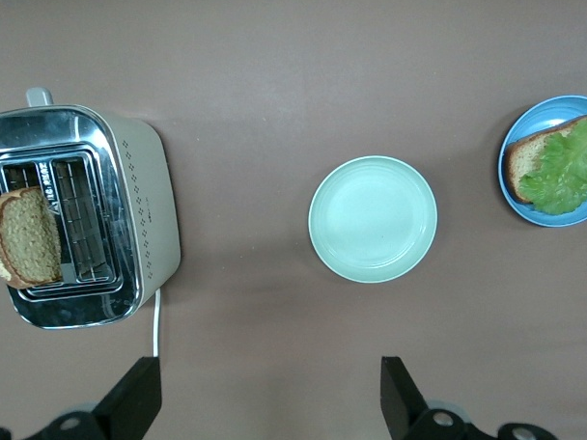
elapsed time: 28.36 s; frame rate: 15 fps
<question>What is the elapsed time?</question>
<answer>28.36 s</answer>
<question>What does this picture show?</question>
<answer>A toaster with a slice of bread in it, an empty pale green plate, and a blue plate with bread and lettuce sit in view of an open black gripper.</answer>
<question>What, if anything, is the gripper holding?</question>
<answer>Nothing</answer>
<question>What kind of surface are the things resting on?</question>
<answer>They are on a plain, smooth greyish-brown surface.</answer>
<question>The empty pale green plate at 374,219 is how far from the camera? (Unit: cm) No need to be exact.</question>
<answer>Approximately 59 cm</answer>
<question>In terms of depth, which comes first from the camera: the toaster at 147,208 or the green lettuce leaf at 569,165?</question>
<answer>The toaster</answer>
